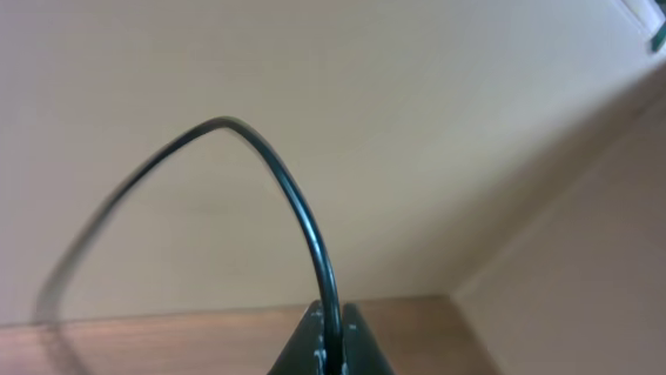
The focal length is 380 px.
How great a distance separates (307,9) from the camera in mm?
378

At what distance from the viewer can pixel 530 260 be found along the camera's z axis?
0.90m

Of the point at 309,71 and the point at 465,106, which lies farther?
the point at 465,106

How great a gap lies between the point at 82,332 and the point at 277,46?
511 millimetres

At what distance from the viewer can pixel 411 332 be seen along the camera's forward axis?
34.74 inches

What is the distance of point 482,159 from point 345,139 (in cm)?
28.3

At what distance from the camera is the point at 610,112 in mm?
709

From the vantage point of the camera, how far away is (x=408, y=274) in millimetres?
848

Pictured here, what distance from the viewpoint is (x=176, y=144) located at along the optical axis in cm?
41.8

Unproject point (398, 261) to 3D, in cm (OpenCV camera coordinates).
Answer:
(13.7, 15.4, 79.0)

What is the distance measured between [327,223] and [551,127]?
43.7 centimetres

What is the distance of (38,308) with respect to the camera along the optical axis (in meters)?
0.50

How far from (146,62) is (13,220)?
23.0 cm

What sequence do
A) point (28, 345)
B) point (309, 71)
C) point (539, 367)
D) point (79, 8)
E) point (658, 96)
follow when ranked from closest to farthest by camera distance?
point (79, 8) < point (309, 71) < point (28, 345) < point (658, 96) < point (539, 367)

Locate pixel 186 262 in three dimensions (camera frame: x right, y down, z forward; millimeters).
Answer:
(-210, 108, 547)

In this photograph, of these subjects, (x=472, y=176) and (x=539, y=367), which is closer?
(x=472, y=176)

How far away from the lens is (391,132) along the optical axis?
1.749 ft

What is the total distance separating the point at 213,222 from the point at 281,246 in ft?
0.42

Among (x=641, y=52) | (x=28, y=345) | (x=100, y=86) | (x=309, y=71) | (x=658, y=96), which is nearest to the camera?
(x=100, y=86)

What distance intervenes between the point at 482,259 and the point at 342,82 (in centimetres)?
68.3

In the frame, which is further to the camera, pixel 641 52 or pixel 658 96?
pixel 658 96

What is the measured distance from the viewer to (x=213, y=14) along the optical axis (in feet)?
1.15

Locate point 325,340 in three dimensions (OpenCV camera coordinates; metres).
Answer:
(-0.001, 0.030, 0.076)
